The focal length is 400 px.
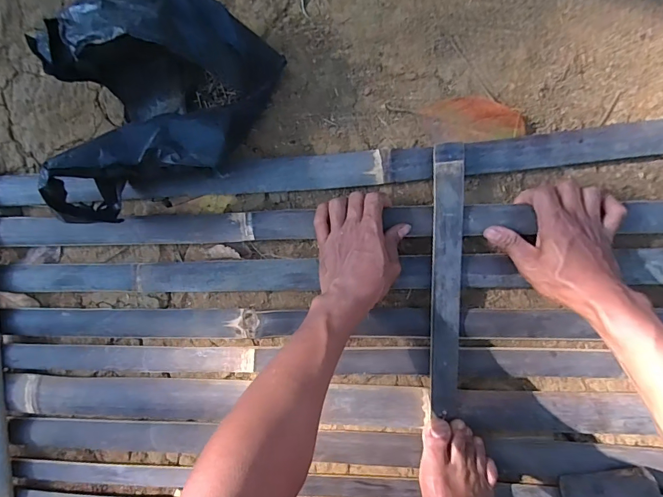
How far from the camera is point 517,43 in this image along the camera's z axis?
1.609 ft

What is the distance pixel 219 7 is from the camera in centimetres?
39.6

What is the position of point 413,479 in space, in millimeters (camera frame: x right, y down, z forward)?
(100, 292, 496)

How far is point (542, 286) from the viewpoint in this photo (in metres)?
0.44

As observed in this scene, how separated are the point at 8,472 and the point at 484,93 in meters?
0.77

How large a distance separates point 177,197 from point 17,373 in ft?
1.08

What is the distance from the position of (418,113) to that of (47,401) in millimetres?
595

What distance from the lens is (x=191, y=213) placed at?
49.3 cm

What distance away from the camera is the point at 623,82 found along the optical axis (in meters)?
0.50

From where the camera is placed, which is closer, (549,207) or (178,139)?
(178,139)

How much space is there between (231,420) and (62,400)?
14.25 inches

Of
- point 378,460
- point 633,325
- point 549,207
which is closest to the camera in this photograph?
point 633,325

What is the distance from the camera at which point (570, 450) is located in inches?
19.50

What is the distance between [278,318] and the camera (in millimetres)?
492

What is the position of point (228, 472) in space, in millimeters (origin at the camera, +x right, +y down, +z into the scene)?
(-68, 147, 242)

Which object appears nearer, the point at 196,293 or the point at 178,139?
the point at 178,139

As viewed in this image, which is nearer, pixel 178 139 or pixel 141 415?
pixel 178 139

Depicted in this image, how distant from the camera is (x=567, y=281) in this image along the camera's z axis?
1.362 ft

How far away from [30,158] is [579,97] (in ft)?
2.16

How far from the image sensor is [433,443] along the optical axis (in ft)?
1.51

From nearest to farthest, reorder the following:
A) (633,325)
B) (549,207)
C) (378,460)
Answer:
(633,325) < (549,207) < (378,460)

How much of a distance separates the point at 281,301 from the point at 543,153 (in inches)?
13.13

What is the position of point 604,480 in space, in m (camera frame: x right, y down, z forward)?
(0.308, 0.270, 0.484)
